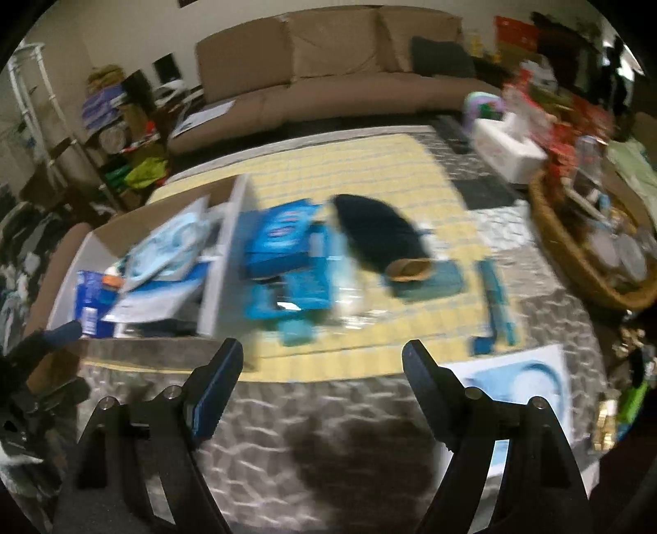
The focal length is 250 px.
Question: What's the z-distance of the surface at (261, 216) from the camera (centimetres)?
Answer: The camera is 38.6 centimetres from the surface at (261, 216).

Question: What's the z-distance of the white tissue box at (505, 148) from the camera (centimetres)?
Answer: The camera is 35.6 centimetres from the white tissue box at (505, 148).

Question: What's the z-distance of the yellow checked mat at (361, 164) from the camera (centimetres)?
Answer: The camera is 49.1 centimetres from the yellow checked mat at (361, 164).

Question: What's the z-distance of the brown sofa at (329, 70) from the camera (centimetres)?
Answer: The camera is 109.9 centimetres from the brown sofa at (329, 70).

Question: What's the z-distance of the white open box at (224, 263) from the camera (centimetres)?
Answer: The camera is 23.9 centimetres from the white open box at (224, 263).

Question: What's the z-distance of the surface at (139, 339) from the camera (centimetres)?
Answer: The camera is 19.9 centimetres from the surface at (139, 339).

